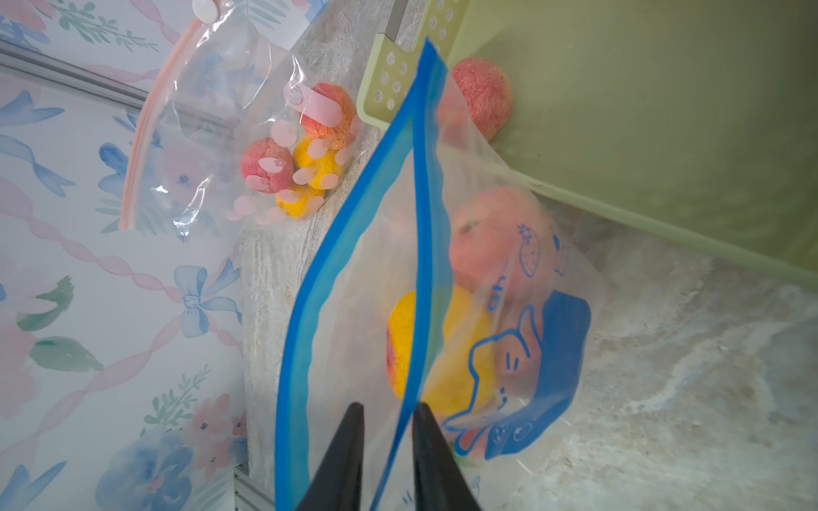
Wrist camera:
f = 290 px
Q1. How far are the pincers' tips from the green basket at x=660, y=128?
A1. 24.1 centimeters.

